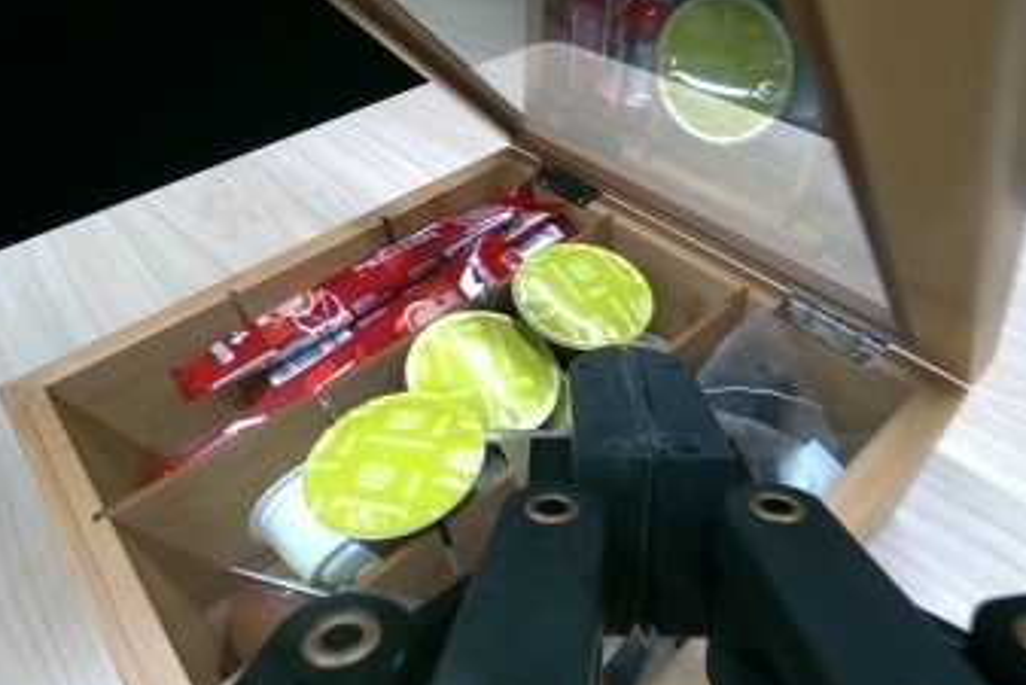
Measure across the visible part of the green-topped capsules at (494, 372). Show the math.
Physical size ≈ 5.3 cm
Endpoints: (422, 333), (556, 405)
Size in the image = √((556 − 422)² + (405 − 333)²) = 152 px
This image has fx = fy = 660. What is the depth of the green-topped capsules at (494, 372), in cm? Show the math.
Distance from the camera = focal length × physical size ÷ size in the image = 660 × 5.3 ÷ 152 = 23.0 cm
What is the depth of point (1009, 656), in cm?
5.3
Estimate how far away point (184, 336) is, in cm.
24.7
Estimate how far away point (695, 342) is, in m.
0.233
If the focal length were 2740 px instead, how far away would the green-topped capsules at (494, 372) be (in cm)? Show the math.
Distance from the camera = focal length × physical size ÷ size in the image = 2740 × 5.3 ÷ 152 = 95.5 cm
